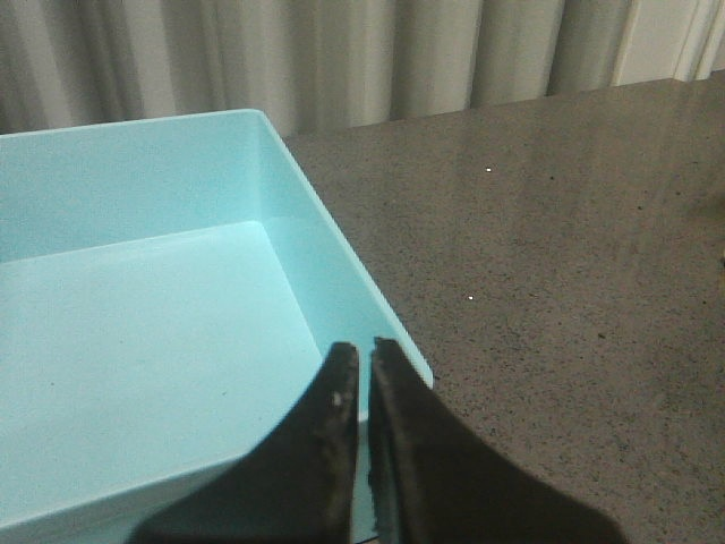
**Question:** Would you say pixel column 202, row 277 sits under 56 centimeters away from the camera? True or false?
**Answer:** True.

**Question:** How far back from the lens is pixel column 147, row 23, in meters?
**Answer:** 0.571 meters.

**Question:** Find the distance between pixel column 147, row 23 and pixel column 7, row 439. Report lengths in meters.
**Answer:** 0.427 meters.

